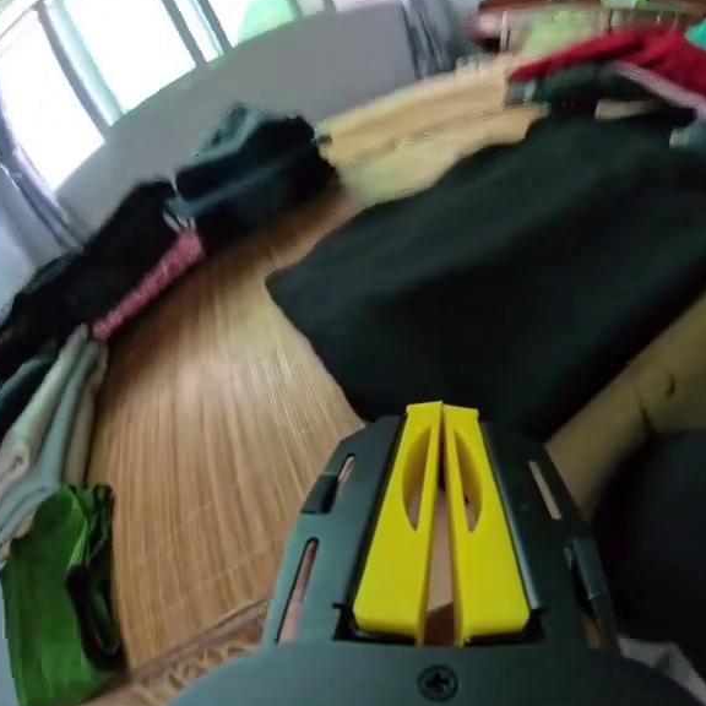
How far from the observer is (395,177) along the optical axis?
0.744 metres

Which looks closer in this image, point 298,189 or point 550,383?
point 550,383

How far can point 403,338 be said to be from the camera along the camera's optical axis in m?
0.295

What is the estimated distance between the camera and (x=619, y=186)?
1.143ft

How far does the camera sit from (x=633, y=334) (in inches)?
9.02

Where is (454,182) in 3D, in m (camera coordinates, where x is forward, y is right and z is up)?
(0.546, 0.157, 0.299)

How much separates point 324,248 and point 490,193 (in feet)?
0.851

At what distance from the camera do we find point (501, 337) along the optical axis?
0.884ft

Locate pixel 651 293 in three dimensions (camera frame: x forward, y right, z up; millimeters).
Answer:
(237, 265, 68)

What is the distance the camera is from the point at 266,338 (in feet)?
1.636

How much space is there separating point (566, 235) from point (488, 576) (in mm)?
381

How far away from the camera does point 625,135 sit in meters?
0.515

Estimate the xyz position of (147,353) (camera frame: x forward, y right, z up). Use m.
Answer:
(0.702, -0.447, 0.014)

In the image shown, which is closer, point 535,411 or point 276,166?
point 535,411

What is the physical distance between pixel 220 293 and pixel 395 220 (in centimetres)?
38.7

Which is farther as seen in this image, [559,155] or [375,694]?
[559,155]

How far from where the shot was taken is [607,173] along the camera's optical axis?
1.235 ft

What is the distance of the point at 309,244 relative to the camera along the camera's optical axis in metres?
0.659

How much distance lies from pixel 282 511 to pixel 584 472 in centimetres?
27.2

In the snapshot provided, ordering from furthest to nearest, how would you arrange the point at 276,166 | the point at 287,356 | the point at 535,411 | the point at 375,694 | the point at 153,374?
the point at 276,166
the point at 153,374
the point at 287,356
the point at 535,411
the point at 375,694

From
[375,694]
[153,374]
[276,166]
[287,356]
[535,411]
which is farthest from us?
[276,166]

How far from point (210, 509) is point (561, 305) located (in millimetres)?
405

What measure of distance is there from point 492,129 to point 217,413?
0.930 meters
